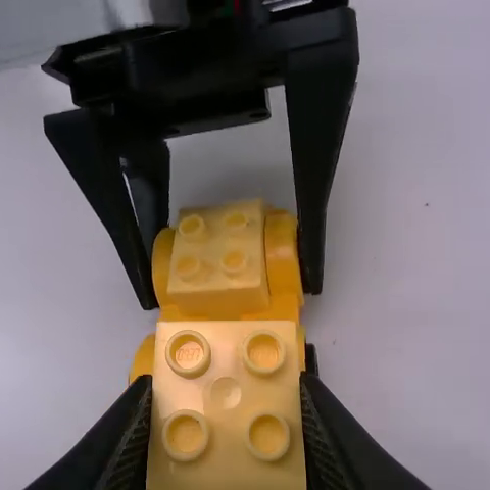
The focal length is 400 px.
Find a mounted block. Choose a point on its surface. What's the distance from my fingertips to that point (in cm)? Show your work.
Where the fingertips would meet: at (228, 396), depth: about 9.5 cm
Mounted block: at (215, 255), depth: about 12.3 cm
Ahead = object depth - fingertip depth = 12.3 - 9.5 = 2.8 cm
Right of the fingertips: about -0.4 cm
Down from the fingertips: about -3.3 cm
Total distance = sqrt(ahead^2 + right^2 + down^2) = sqrt(2.8^2 + (-0.4)^2 + (-3.3)^2) = 4.3 cm
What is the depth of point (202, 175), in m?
0.215
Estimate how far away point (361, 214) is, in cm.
18.4
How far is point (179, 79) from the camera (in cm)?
12.1
